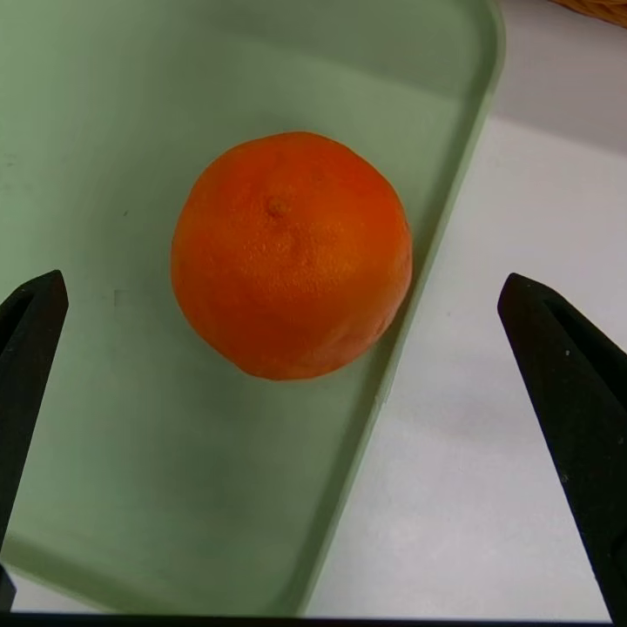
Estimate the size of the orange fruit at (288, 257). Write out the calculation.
True size ≈ 6.8 cm
Edges: (218, 351), (363, 159)
Size in pixels = √((363 − 218)² + (351 − 159)²) = 241 px
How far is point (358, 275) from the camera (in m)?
0.149
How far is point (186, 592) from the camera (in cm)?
22.4
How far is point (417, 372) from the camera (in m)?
0.216
